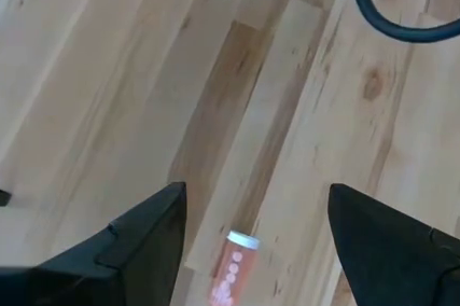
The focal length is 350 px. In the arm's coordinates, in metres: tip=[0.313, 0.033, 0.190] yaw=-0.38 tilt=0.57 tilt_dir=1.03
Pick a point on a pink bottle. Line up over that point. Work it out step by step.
Pink bottle: at (230, 268)
Going straight down, the gripper lands at: (222, 209)
Gap right in the picture ≈ 0.006 m
Gap up in the picture ≈ -0.050 m
Picture right, in the arm's axes = (cos(yaw), sin(yaw)) = (cos(-0.38), sin(-0.38)) = (0.929, -0.371)
Picture up, in the arm's axes = (-sin(yaw), cos(yaw)) = (0.371, 0.929)
Move = gap right * picture right + gap up * picture up = 0.006 * (0.929, -0.371) + (-0.050) * (0.371, 0.929) = (-0.013, -0.049) m
New position = tip + move = (0.313, 0.033) + (-0.013, -0.049) = (0.300, -0.016) m
Length of the move = sqrt((-0.013)^2 + (-0.049)^2) = 0.051 m
Lined up to begin with (within 0.02 m)? 0.051 >= 0.02, so no
